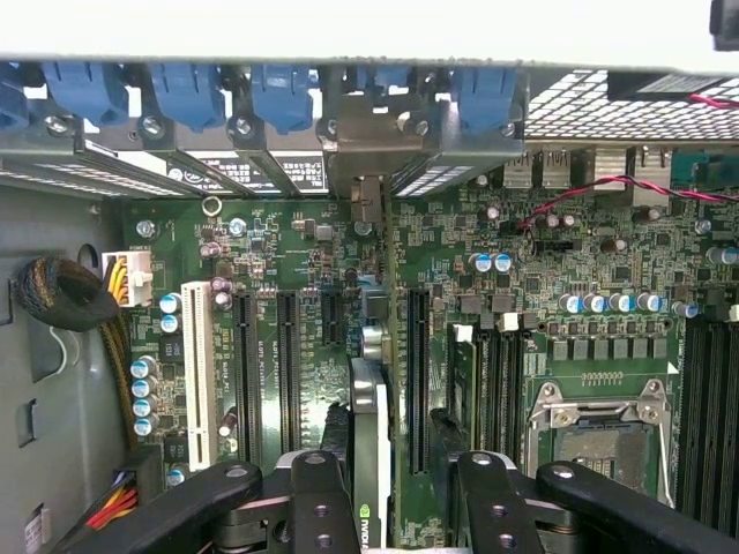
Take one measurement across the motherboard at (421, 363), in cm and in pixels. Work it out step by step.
Real size ≈ 26.8 cm
Edges: (140, 385), (683, 343)
Size in the image = √((683 − 140)² + (385 − 343)²) = 545 px
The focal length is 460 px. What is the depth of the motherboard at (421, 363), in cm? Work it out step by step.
Distance from the camera = focal length × real size ÷ size in the image = 460 × 26.8 ÷ 545 = 22.6 cm
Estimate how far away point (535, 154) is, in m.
0.201
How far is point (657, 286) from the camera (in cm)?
22.7
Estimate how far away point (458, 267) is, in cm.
21.9
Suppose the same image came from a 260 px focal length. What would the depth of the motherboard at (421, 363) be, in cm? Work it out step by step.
Distance from the camera = focal length × real size ÷ size in the image = 260 × 26.8 ÷ 545 = 12.8 cm
